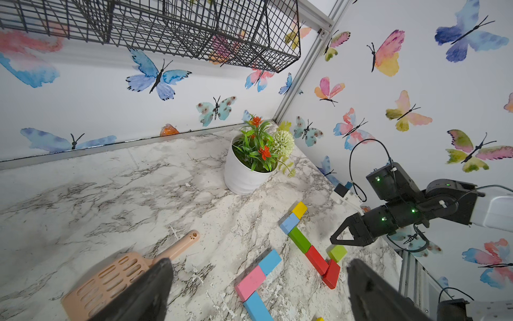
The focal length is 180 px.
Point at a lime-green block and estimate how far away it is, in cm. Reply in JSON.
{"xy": [296, 235], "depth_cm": 47.1}
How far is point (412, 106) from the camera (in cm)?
58.4
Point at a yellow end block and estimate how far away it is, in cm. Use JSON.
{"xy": [300, 209], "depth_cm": 54.1}
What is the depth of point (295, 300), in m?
0.383
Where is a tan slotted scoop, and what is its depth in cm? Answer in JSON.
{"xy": [86, 300], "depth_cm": 24.1}
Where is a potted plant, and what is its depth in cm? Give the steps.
Location: (259, 151)
Endpoints: (259, 117), (259, 185)
Size in pixels = 185 − 117 = 68 px
True size ≈ 15.5 cm
Distance = focal length × true size ÷ size in pixels = 180 × 15.5 ÷ 68 = 41.0 cm
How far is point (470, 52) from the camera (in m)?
0.482
